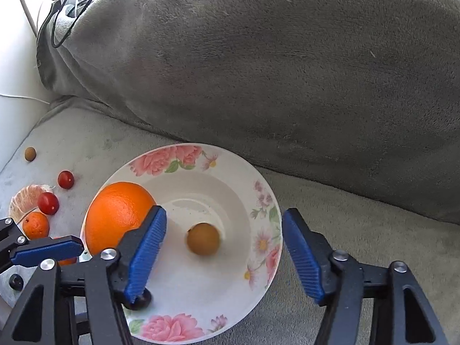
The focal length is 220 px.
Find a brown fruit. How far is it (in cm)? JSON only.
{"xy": [203, 241], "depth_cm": 16.1}
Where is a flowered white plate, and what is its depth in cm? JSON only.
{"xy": [202, 296], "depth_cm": 14.1}
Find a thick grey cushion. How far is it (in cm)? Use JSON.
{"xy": [360, 225], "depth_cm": 16.3}
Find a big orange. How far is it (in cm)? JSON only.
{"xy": [120, 208], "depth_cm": 14.4}
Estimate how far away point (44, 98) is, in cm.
39.0
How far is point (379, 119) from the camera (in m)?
0.118
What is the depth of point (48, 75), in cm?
33.5
